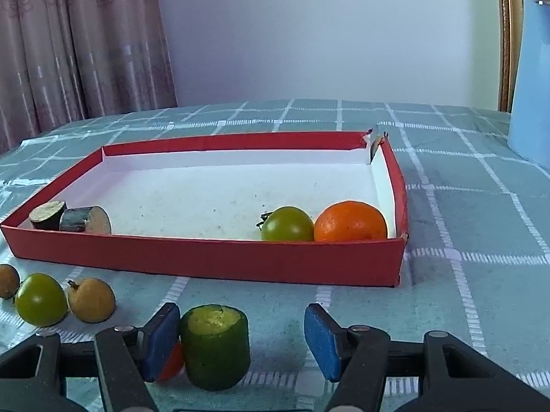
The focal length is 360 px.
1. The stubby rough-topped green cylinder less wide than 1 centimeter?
nope
